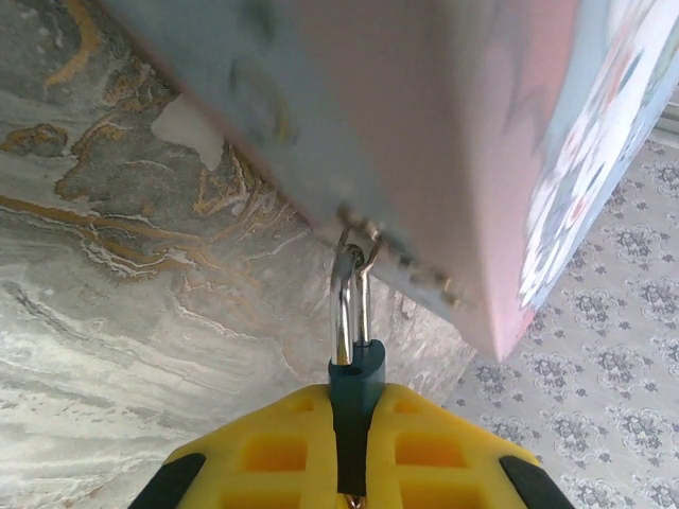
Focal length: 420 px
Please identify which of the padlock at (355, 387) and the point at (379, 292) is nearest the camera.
padlock at (355, 387)
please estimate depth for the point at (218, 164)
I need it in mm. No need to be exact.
112
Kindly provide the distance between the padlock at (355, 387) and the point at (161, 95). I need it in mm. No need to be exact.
75
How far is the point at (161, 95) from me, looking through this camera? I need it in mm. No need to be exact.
92
